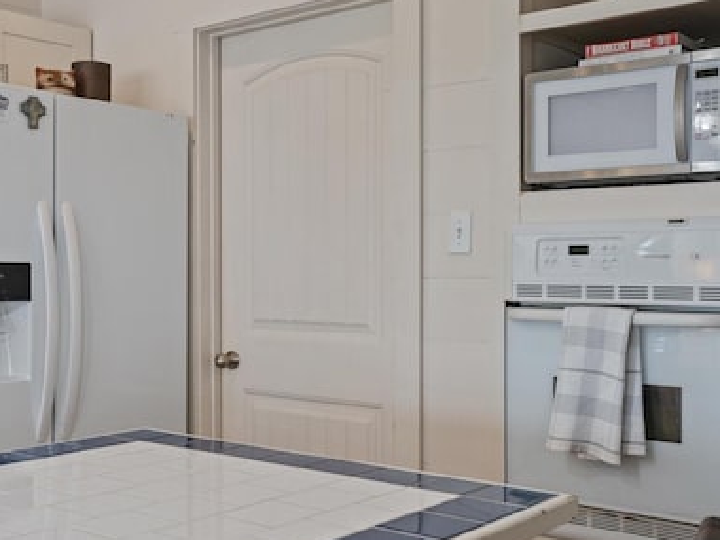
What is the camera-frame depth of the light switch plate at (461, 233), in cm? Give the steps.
Edge pixels: (460, 211), (460, 254)
Actual size across the view ≈ 11.8 cm
Size in pixels = 254 - 211 = 43 px
Focal length ≈ 950 px
Depth = focal length · actual size / size in pixels = 950 · 11.8 / 43 = 260.7 cm
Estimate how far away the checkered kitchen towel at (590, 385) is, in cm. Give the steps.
Edge pixels: (596, 306), (596, 462)
Actual size across the view ≈ 35.8 cm
Size in pixels = 462 - 306 = 156 px
Depth = focal length · actual size / size in pixels = 950 · 35.8 / 156 = 218.0 cm
